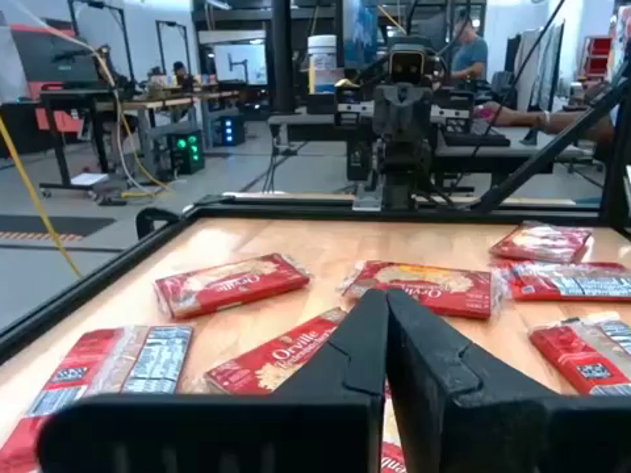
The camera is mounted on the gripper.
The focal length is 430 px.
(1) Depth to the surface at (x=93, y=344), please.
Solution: 15.8 in.
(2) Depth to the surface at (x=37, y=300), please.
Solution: 90.2 in.
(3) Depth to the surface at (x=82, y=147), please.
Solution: 205.5 in.
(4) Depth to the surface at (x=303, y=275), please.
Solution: 20.5 in.
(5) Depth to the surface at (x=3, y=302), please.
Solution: 89.6 in.
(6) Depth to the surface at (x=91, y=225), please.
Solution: 134.2 in.
